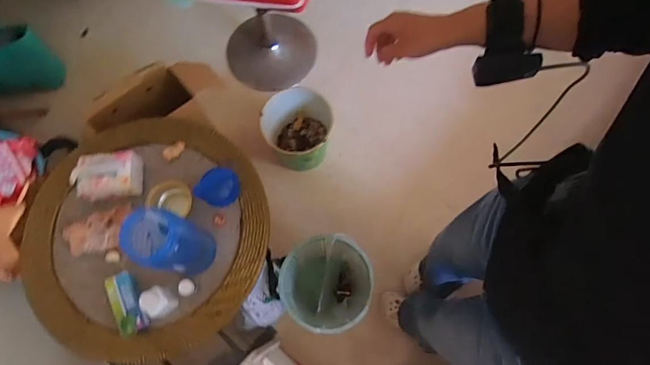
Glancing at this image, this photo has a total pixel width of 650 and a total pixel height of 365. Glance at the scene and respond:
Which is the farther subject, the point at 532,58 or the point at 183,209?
the point at 183,209

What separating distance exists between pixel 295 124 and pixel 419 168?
0.519 m

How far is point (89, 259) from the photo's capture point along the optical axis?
911 millimetres

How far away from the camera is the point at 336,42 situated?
177.2 cm

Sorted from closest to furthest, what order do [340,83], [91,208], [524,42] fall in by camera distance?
[524,42] → [91,208] → [340,83]

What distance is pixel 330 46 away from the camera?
177.0cm

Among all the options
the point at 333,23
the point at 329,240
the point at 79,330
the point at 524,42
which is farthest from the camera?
the point at 333,23

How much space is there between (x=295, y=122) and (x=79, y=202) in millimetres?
784

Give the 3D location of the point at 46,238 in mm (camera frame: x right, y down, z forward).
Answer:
(-607, 123, 883)

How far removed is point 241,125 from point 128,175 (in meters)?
0.892

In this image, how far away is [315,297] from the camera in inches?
54.51

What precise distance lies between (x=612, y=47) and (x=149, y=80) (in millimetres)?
1101

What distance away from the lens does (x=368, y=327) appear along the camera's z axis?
85.46 inches

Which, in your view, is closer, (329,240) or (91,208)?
(91,208)

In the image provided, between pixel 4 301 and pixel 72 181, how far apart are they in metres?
0.545

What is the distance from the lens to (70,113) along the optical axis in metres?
1.690

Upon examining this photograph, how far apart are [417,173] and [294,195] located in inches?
19.46

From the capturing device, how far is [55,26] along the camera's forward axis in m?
1.983

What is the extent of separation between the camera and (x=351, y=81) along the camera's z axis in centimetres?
155.2

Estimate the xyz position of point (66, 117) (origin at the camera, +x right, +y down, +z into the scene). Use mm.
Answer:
(-1069, -268, 1671)

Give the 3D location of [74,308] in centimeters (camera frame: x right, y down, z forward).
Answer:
(-52.9, 26.5, 85.4)

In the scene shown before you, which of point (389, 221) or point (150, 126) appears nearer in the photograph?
point (150, 126)

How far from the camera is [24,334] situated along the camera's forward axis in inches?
44.68
